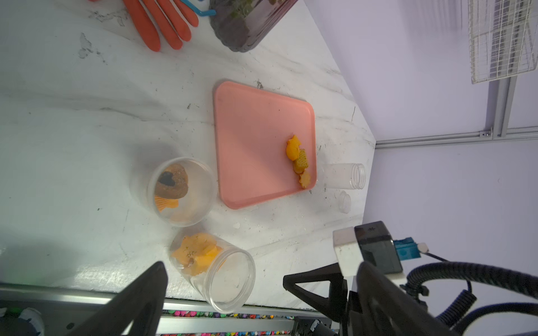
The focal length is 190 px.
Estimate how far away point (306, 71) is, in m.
0.530
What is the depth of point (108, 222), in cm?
23.8
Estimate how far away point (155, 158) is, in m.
0.274
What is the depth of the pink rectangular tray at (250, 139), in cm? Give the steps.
True size ~ 22.5 cm
Edges: (263, 90), (269, 199)
Apparent size = sqrt((269 - 263)**2 + (199 - 90)**2) = 109 px
Depth = focal length * true size / apparent size = 190 * 22.5 / 109 = 39.2 cm
